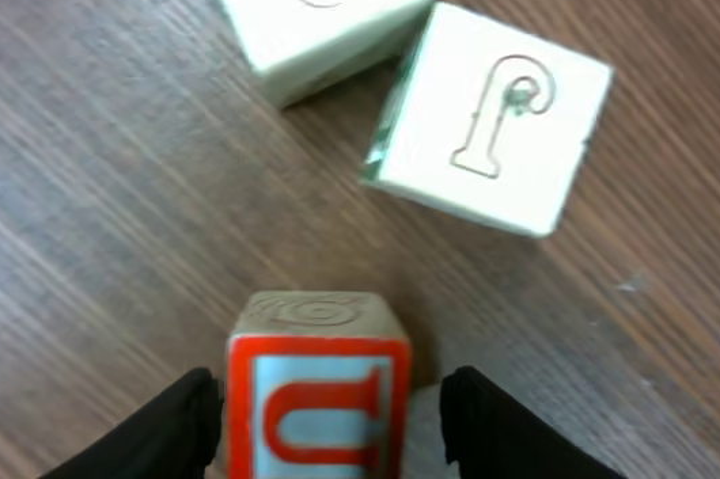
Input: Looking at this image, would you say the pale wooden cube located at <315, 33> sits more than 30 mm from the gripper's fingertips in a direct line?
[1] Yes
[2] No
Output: [1] Yes
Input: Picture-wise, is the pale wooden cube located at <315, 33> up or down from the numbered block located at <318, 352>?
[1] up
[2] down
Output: [1] up
